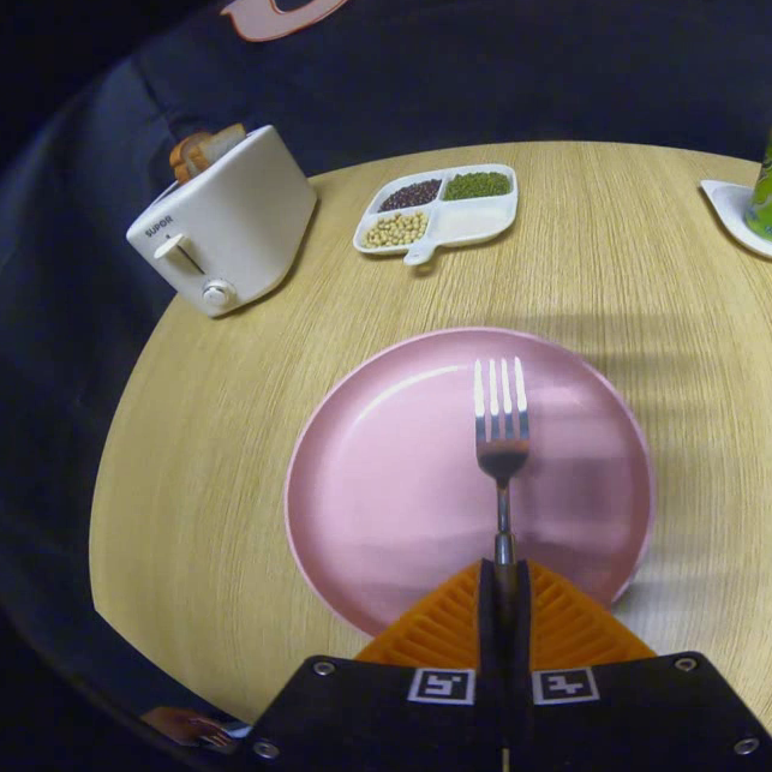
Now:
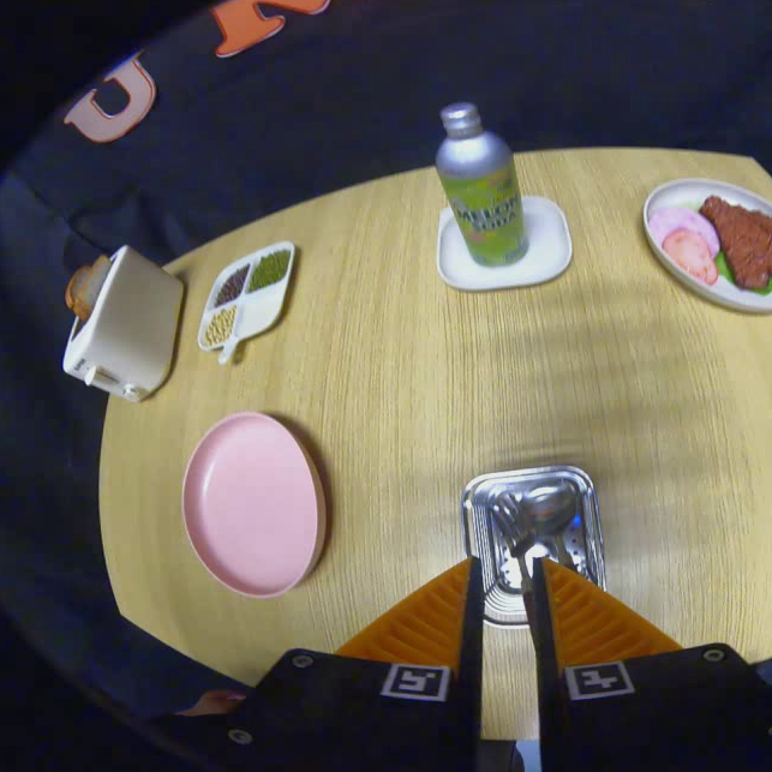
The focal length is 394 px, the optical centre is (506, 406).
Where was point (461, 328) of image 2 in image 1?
[767, 290]
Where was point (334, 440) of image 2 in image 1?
[629, 385]
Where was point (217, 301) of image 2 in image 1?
[387, 207]
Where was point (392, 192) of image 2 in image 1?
[617, 154]
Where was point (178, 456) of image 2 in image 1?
[280, 390]
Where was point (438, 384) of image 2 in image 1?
[764, 343]
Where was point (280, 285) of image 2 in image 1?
[503, 199]
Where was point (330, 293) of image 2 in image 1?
[580, 223]
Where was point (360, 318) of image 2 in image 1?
[637, 254]
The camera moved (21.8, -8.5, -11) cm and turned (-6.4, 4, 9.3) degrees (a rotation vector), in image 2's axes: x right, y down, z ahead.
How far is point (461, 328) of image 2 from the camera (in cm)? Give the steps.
Match in image 1: (767, 290)
Lens distortion: too large to triangulate
Depth ≈ 36.8 cm
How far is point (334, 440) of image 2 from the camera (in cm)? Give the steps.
Match in image 1: (629, 385)
Lens distortion: too large to triangulate
Depth ≈ 34.8 cm
